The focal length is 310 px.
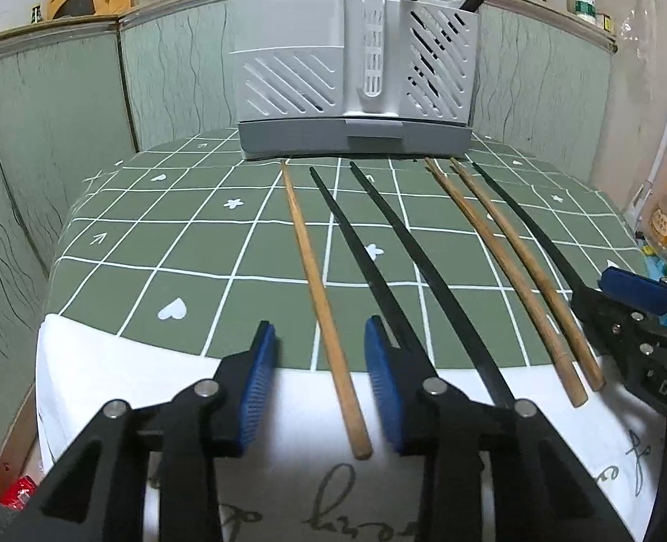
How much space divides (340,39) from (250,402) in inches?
11.15

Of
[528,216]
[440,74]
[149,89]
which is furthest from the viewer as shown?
[149,89]

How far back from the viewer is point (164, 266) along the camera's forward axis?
0.163 meters

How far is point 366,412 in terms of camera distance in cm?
10.5

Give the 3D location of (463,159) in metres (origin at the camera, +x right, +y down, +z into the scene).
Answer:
(0.144, -0.120, 0.303)

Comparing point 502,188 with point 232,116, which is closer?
point 502,188

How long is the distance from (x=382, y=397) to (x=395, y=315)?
0.051 meters

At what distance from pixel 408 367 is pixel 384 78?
0.866 ft

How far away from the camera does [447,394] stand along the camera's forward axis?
77 mm

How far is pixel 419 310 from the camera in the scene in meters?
0.141

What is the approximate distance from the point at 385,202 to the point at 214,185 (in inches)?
5.59

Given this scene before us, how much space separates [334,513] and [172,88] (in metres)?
0.870

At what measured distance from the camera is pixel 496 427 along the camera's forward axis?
0.213ft

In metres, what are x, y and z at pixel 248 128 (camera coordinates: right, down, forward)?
(-0.079, -0.133, 0.261)

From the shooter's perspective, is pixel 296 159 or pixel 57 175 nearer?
pixel 296 159

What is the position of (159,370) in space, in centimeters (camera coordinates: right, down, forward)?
(-7.3, 4.3, 11.2)

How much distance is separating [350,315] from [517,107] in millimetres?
730

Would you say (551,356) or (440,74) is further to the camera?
(440,74)

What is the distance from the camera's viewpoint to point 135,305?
0.139 m

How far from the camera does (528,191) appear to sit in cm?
25.0

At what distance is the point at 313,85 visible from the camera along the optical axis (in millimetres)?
247

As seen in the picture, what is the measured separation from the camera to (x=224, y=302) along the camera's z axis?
0.146 metres

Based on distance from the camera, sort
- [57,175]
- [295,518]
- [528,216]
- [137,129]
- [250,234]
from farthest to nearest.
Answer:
[137,129] > [57,175] > [528,216] > [250,234] > [295,518]
